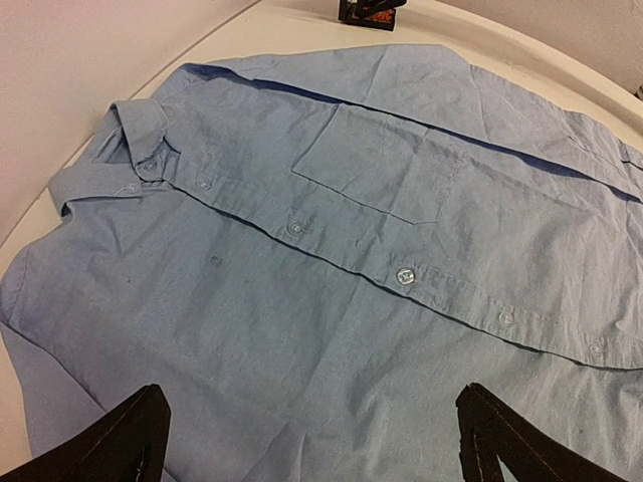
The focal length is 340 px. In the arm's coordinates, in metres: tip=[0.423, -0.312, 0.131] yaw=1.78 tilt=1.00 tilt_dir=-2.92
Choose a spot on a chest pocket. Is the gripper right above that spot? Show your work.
Chest pocket: pixel (377, 175)
Where the gripper would land: (313, 419)
Error right in the picture ≈ 0.053 m
Error up in the picture ≈ 0.188 m
Picture right, in the arm's axes = (cos(yaw), sin(yaw)) = (cos(1.78), sin(1.78)) = (-0.208, 0.978)
Picture up, in the arm's axes = (-sin(yaw), cos(yaw)) = (-0.978, -0.208)
Move = error right × picture right + error up × picture up = 0.053 × (-0.208, 0.978) + 0.188 × (-0.978, -0.208) = (-0.195, 0.013) m
Target = tip + move = (0.423, -0.312) + (-0.195, 0.013) = (0.228, -0.299) m
Length of the move = √((-0.195)² + 0.013²) = 0.195 m
Lined up (within 0.02 m)? 0.195 ≥ 0.02, so no
